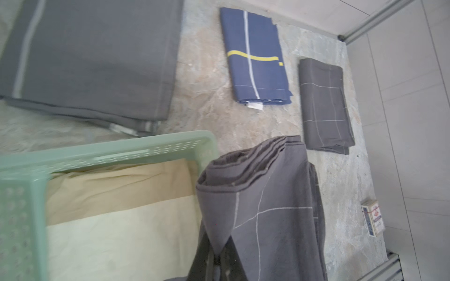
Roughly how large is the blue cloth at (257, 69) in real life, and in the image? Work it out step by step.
Real size ≈ 21.1 cm
Opposite edges: (246, 12), (265, 104)
Size in the image = √((265 - 246)² + (104 - 12)²) = 94 px
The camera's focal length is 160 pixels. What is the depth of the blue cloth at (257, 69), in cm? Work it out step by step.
Distance from the camera = focal length × real size / size in the image = 160 × 21.1 / 94 = 35.9 cm
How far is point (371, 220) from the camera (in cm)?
46.7
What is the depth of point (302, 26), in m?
0.49
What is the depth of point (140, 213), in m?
0.25
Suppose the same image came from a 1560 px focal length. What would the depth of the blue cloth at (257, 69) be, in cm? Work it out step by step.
Distance from the camera = focal length × real size / size in the image = 1560 × 21.1 / 94 = 350.2 cm
